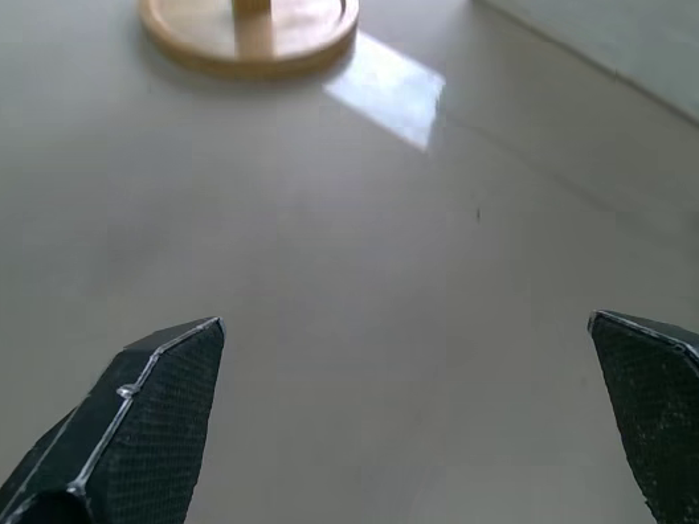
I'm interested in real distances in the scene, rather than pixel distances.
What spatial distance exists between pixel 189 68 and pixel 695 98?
28.6 cm

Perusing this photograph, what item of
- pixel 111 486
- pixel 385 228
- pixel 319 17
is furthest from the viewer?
pixel 319 17

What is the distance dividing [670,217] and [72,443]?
0.876ft

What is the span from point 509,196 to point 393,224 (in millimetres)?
60

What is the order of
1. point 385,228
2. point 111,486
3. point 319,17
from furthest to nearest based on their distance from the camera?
point 319,17
point 385,228
point 111,486

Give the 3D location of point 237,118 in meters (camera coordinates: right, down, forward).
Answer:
(-0.056, -0.072, 0.263)

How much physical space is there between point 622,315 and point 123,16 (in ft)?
1.047

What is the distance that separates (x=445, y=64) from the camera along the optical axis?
308 millimetres

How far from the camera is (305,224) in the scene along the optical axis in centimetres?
22.5

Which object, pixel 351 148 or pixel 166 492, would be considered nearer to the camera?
pixel 166 492

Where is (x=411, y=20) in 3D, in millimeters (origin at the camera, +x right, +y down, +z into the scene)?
(39, -152, 331)

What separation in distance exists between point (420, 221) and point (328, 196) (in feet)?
0.139

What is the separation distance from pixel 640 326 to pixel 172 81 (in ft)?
0.853

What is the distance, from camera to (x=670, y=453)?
0.244 feet

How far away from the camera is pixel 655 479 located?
78 millimetres

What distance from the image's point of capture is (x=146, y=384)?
0.070 meters

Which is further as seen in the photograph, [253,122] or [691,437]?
[253,122]

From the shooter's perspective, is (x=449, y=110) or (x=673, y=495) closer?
(x=673, y=495)

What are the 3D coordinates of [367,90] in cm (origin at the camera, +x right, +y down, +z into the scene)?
(1.0, -9.3, 28.6)

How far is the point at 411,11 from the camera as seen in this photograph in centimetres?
33.8

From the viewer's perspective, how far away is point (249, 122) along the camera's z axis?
0.262 m

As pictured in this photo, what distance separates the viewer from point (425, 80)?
0.973 feet

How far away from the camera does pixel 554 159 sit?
265mm
